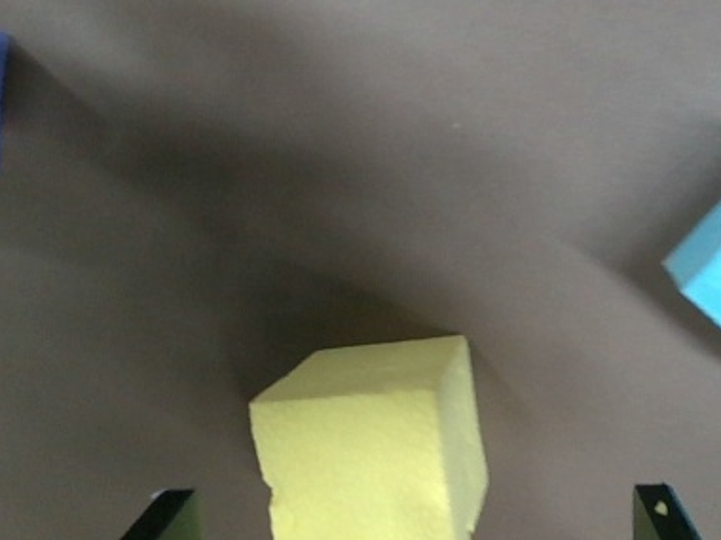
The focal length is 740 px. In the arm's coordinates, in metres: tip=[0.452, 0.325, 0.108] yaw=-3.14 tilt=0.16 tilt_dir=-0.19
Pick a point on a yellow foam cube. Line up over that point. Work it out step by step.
Yellow foam cube: pixel (369, 434)
Spot straight below the gripper: (464, 404)
Error right in the image: about -0.025 m
Error up in the image: about -0.003 m
Image right, in the arm's axes = (cos(yaw), sin(yaw)) = (cos(-3.14), sin(-3.14)) = (-1.000, -0.002)
Image up, in the arm's axes = (-sin(yaw), cos(yaw)) = (0.002, -1.000)
Move = error right * image right + error up * image up = -0.025 * (-1.000, -0.002) + (-0.003) * (0.002, -1.000) = (0.025, 0.003) m
New position = tip + move = (0.452, 0.325) + (0.025, 0.003) = (0.477, 0.328) m
Length of the move = sqrt(0.025^2 + 0.003^2) = 0.025 m
Already lined up (within 0.02 m)? 0.025 >= 0.02, so no
